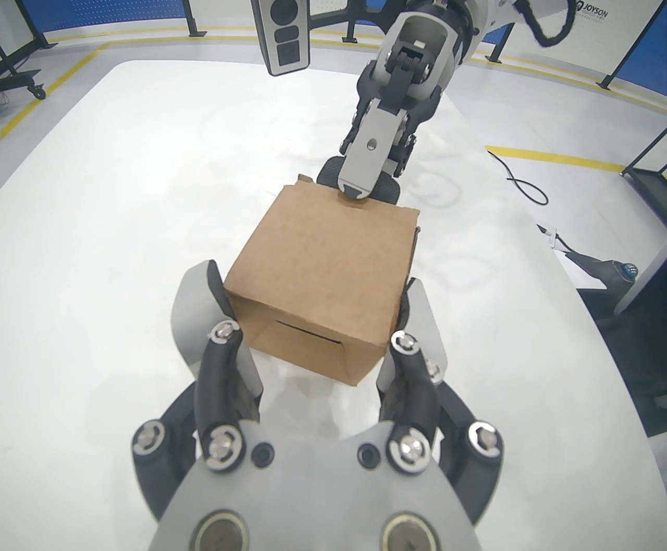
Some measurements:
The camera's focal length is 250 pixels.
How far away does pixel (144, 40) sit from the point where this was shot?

205.7 centimetres.

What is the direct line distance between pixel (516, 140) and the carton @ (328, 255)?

215.2 centimetres.

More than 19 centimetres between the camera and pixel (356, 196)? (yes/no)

No.

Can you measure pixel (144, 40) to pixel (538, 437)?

345.2 centimetres.

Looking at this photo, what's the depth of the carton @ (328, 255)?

12.3 centimetres.

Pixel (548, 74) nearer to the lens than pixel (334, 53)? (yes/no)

No.

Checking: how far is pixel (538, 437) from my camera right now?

16.2 centimetres.

